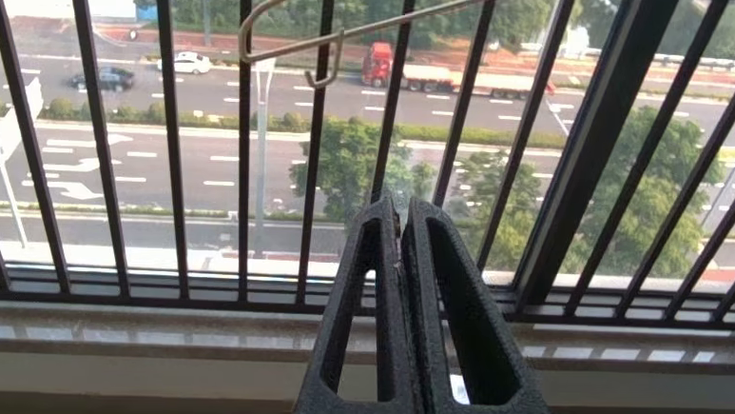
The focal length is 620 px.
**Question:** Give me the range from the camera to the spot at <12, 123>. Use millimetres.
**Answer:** 1122 millimetres.

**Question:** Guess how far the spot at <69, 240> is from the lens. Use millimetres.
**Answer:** 1313 millimetres.

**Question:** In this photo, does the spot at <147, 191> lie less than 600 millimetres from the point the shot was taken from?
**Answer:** No.

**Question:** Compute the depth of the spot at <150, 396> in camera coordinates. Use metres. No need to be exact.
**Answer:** 1.46 metres.

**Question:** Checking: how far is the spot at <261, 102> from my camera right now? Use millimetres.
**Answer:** 1138 millimetres.

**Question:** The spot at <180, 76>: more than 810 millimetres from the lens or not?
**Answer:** Yes.

